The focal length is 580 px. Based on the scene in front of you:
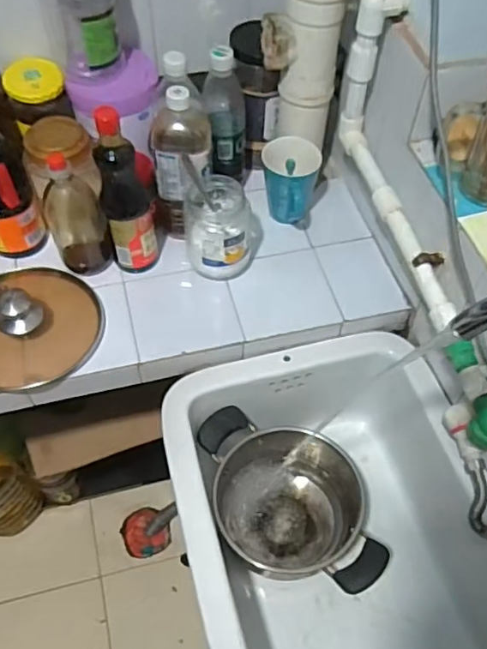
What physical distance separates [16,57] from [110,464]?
88.6 cm

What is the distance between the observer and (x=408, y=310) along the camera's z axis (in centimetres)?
87.4

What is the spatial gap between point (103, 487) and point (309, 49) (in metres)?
1.045

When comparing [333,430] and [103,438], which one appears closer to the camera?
[333,430]

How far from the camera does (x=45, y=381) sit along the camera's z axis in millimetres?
790

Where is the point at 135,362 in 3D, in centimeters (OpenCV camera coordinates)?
(-14.7, 5.6, 80.1)

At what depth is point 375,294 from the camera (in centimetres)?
88.8

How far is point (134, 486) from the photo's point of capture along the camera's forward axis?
140.6cm

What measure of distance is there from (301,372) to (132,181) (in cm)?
34.8

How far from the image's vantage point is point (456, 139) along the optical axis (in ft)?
2.525

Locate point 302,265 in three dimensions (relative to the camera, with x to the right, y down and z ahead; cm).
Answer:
(9.5, -8.7, 92.1)

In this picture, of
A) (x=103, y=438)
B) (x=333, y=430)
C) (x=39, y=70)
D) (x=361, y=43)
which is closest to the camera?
(x=361, y=43)

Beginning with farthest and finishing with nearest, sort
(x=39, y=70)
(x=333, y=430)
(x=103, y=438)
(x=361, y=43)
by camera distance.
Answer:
(x=103, y=438), (x=333, y=430), (x=39, y=70), (x=361, y=43)

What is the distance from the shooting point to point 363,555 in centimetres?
72.1

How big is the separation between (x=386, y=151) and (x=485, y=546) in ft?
1.865

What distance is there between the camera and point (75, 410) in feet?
3.586

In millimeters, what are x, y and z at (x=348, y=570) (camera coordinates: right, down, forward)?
(137, 322, 714)

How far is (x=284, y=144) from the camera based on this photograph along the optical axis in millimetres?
899

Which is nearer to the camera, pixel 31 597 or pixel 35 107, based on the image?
pixel 35 107

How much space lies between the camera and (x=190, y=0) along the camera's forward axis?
2.958 feet

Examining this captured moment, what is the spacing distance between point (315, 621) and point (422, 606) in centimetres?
15.3

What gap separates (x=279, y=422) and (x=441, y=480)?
0.301 metres
